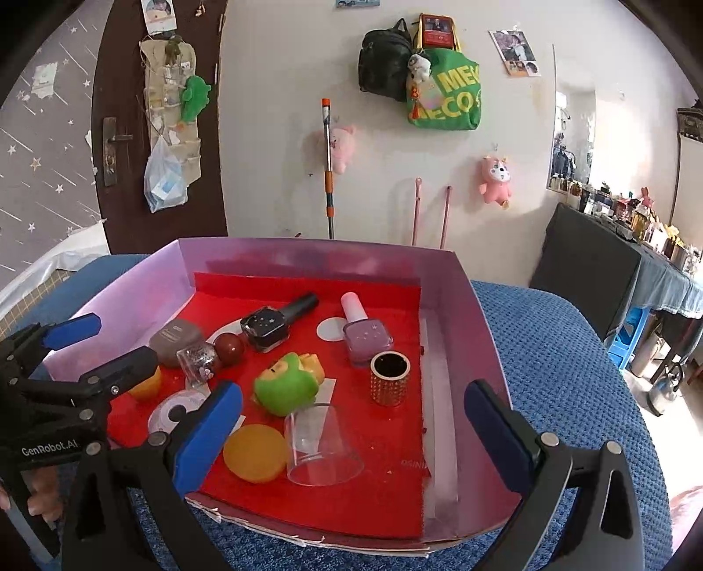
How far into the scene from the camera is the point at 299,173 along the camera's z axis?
48.09 inches

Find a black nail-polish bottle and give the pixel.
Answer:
[274, 324]

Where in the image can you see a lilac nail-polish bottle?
(364, 334)

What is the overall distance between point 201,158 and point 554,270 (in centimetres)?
188.4

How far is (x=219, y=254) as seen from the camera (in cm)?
27.1

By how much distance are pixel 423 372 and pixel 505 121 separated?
1342mm

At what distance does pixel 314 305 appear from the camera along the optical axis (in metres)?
0.257

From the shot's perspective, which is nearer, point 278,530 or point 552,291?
point 278,530

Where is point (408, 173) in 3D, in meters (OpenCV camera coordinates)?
(0.265, -0.619, 1.145)

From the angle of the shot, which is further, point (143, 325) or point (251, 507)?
point (143, 325)

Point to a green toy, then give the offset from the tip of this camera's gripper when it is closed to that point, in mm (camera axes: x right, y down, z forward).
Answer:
(285, 388), offset (-40, 13, 22)

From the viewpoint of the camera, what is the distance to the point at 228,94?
0.985 m

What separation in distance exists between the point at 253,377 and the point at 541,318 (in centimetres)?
31.5

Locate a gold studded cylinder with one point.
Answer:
(390,377)

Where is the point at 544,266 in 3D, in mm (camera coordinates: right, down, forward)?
(1053, -211, 1190)

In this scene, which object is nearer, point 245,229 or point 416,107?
point 416,107

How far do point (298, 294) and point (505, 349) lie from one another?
0.211 m

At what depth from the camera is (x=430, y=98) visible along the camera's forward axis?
809 mm

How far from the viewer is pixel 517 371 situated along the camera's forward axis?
200 mm

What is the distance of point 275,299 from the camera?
0.902 ft

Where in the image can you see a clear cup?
[323, 444]

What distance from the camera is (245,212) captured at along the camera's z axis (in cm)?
137.7
